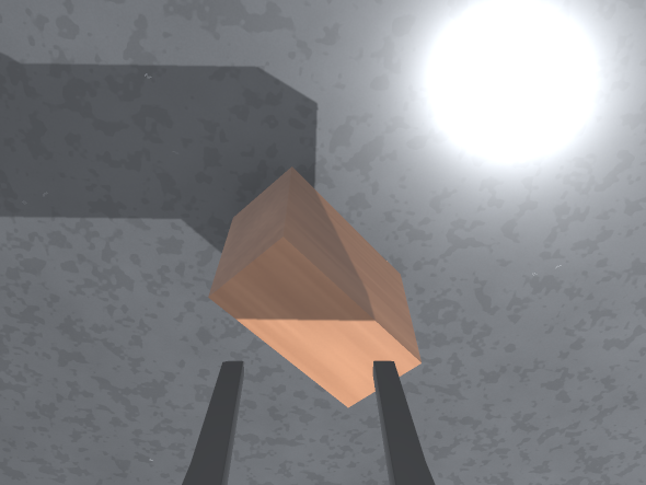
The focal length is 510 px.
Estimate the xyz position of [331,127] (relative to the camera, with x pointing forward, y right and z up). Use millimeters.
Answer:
(211, 3, 48)

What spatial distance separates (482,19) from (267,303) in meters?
0.13

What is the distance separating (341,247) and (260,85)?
2.87 inches

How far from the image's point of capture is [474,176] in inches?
8.77

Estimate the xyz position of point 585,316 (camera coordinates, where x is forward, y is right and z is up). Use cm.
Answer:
(26.4, 13.6, -3.8)

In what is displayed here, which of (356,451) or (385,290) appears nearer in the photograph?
(385,290)

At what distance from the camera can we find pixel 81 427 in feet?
1.01

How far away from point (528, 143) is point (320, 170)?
0.292 feet

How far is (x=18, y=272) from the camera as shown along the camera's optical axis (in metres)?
0.25

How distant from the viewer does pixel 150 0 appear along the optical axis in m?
0.18

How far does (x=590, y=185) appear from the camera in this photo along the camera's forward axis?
0.23m

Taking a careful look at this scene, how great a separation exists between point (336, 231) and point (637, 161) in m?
0.13

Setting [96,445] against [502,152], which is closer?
[502,152]

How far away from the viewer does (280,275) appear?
6.94 inches

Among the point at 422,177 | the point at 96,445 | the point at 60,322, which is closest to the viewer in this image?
the point at 422,177

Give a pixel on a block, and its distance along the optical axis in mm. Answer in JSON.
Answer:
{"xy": [314, 289], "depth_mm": 180}

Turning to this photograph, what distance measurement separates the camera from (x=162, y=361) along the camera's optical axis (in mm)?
280

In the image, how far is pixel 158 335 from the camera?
0.885 ft
